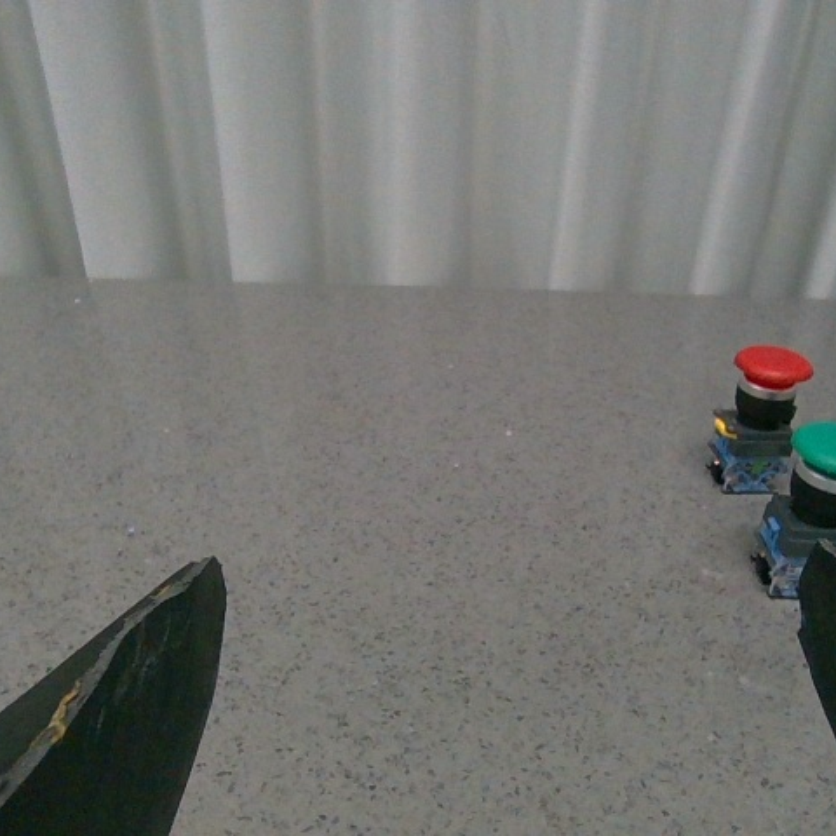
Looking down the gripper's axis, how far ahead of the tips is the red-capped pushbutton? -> Approximately 24.2 centimeters.
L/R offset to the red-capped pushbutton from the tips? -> Something like 16.2 centimeters right.
